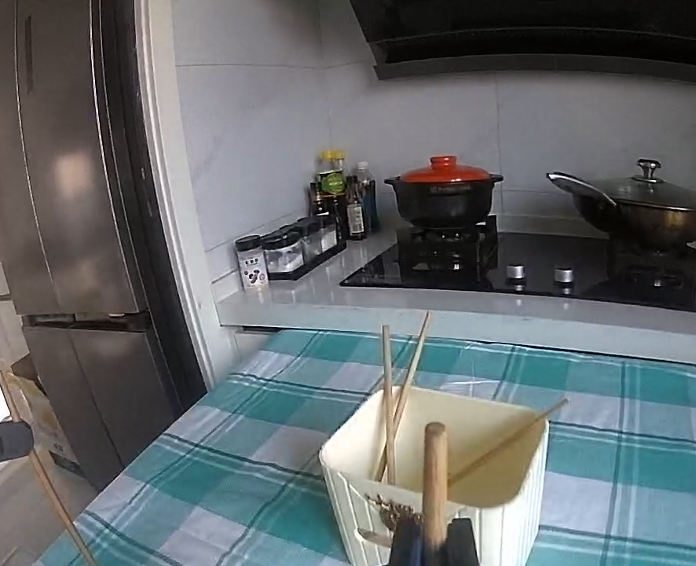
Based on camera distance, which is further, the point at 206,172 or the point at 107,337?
the point at 107,337

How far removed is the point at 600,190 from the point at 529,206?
0.436 metres

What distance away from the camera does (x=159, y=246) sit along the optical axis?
0.929 meters

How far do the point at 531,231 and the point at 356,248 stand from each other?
1.526 ft

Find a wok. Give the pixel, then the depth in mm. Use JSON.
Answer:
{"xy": [644, 207], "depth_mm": 727}

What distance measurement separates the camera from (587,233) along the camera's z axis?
1152mm

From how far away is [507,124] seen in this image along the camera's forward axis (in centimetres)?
117.6

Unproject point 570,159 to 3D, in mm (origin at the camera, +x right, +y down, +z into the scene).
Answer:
(545, -341, 1123)

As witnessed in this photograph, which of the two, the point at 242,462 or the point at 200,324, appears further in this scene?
the point at 200,324

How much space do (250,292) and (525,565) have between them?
2.617 ft

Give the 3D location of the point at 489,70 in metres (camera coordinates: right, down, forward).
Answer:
(0.337, -0.577, 1.151)

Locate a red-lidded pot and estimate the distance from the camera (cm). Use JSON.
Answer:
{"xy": [444, 188], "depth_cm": 95.7}

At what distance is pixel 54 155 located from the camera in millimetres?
1030

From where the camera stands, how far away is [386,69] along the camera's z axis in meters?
1.181

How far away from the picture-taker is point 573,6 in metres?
0.863

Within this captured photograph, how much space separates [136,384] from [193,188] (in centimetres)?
55.1

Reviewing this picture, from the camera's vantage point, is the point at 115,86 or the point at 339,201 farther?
the point at 339,201

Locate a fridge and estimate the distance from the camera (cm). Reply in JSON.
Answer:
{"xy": [62, 211], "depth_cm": 108.7}

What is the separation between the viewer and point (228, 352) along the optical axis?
1.034 m

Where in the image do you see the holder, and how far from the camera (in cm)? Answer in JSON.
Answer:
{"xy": [518, 525], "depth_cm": 29.8}

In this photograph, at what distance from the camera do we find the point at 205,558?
0.424 m
